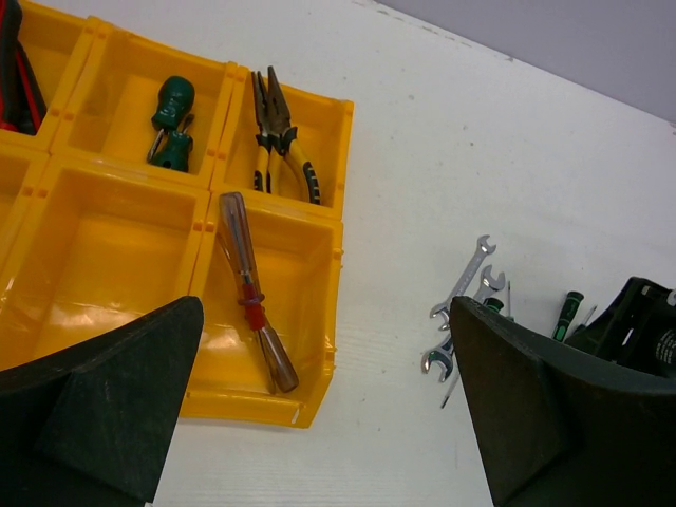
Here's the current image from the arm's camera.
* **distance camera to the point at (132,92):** 42.4 centimetres
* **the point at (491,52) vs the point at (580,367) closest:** the point at (580,367)
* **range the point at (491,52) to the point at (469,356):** 67.5 centimetres
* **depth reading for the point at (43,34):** 39.5 centimetres
